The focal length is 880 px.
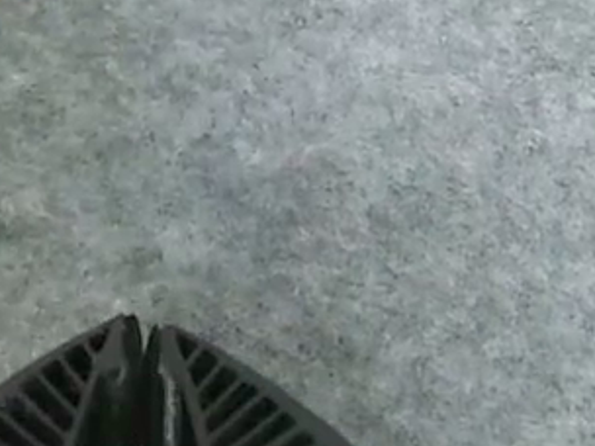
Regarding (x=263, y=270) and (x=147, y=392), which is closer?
(x=147, y=392)

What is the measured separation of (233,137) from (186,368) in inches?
3.69

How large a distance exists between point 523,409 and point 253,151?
82 millimetres

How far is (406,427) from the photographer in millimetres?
188

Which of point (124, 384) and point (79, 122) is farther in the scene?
point (79, 122)

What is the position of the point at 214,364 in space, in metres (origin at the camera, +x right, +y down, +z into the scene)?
(-0.012, 0.020, 0.124)

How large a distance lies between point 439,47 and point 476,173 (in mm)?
37

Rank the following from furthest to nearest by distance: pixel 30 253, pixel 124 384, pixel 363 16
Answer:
pixel 363 16 > pixel 30 253 > pixel 124 384

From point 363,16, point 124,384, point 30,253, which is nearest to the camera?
point 124,384

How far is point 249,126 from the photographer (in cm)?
20.9

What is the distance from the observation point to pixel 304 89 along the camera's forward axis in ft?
0.71

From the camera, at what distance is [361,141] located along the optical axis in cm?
21.6

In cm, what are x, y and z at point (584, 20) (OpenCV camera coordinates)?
(7.8, -5.6, 25.1)

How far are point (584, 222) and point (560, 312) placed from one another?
0.03 metres

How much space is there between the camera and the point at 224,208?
0.652 feet

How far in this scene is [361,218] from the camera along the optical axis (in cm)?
20.6

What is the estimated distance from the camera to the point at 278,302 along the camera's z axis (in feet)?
0.63

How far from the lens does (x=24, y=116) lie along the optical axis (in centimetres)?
19.5

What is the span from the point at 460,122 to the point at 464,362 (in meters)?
0.06

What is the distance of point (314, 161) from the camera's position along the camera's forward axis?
210mm

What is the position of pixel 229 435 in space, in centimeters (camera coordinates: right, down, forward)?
(-0.8, 2.6, 10.9)

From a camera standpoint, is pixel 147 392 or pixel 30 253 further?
pixel 30 253
